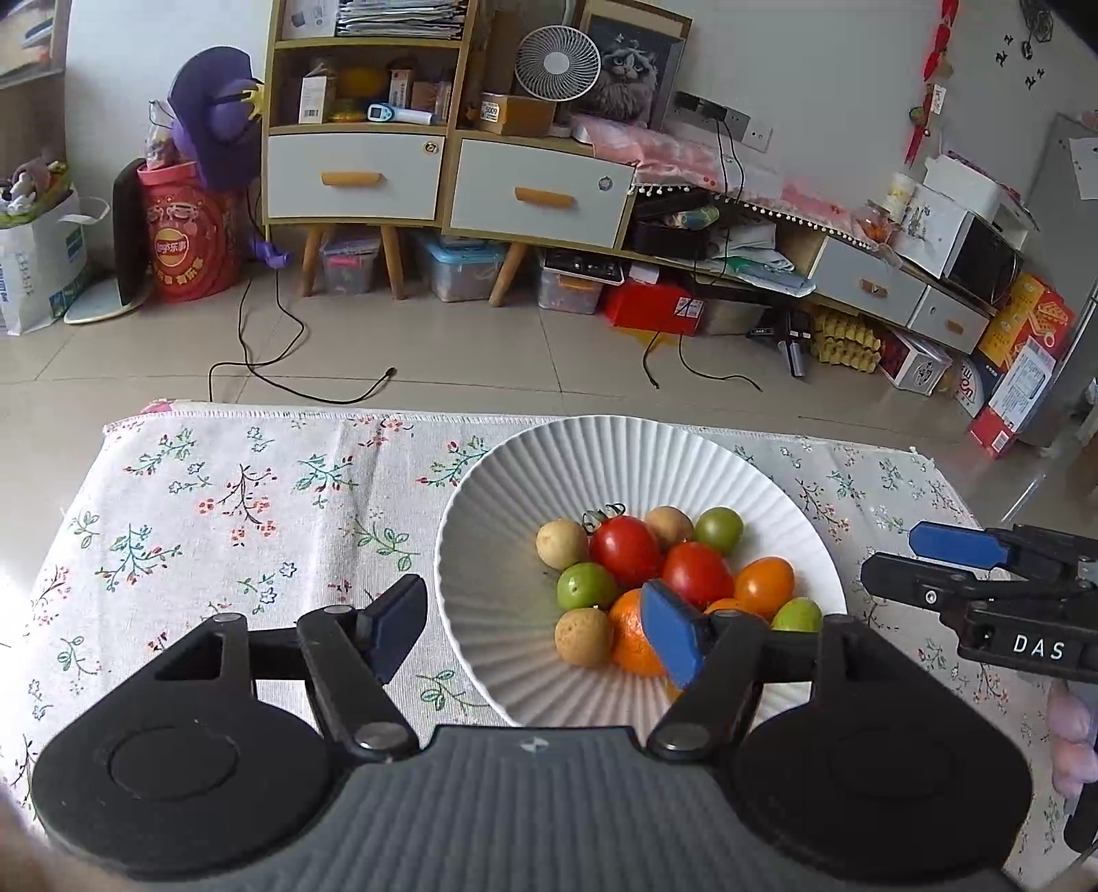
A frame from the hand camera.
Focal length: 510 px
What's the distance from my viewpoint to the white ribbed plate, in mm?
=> ~283 millimetres
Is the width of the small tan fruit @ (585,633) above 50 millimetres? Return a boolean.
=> false
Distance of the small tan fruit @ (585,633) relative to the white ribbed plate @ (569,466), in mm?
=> ~106 millimetres
